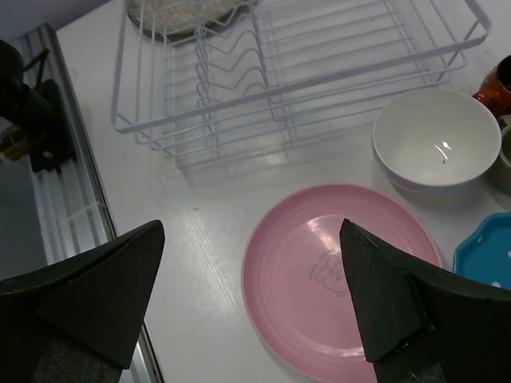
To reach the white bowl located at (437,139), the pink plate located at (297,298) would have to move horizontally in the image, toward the right.
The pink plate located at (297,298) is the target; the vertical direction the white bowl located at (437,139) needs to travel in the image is down.
